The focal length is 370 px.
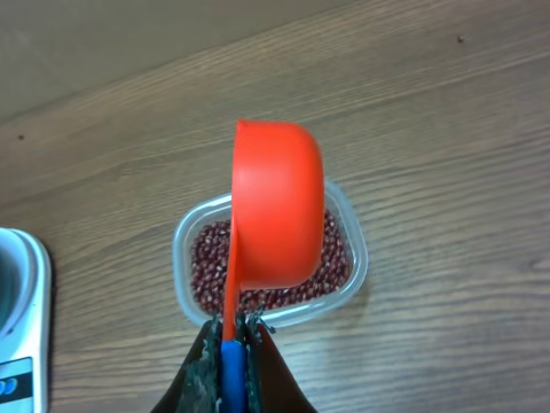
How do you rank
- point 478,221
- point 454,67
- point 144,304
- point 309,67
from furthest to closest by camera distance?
point 309,67
point 454,67
point 144,304
point 478,221

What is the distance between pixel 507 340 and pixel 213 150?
0.344m

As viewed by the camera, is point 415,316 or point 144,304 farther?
point 144,304

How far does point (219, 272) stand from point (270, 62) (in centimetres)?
29.9

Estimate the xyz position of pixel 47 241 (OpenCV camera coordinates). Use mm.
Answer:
(-286, 44, 443)

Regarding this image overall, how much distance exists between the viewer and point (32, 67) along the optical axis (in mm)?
482

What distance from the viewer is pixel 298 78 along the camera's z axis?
1.537 ft

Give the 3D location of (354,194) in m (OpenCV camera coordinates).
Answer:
(0.082, -0.013, 0.394)

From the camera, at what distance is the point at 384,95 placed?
435 mm

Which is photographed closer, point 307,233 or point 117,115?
point 307,233

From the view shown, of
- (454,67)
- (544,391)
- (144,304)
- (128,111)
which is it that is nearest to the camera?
(544,391)

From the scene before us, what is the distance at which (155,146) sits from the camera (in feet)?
1.542

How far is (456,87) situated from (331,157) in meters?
0.156

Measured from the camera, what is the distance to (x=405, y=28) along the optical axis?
46.8 cm

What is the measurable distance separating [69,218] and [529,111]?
533mm

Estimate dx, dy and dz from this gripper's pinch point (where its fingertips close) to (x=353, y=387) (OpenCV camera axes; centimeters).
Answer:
(7.5, 12.0, 23.0)

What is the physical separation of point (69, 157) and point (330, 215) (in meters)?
0.372

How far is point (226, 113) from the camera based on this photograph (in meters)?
0.469

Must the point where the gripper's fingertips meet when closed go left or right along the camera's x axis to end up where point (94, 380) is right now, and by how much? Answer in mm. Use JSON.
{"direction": "left", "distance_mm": 177}

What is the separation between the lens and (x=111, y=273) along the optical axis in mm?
410

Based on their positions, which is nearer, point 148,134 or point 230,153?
point 230,153

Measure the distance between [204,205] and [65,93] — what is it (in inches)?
14.33

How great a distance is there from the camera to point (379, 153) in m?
0.407

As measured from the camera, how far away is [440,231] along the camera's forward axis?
363 millimetres

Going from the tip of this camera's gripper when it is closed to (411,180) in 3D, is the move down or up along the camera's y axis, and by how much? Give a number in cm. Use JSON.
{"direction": "up", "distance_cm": 6.1}

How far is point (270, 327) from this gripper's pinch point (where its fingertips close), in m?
0.195

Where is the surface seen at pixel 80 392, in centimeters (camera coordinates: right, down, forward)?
(-19.8, 19.0, 36.2)
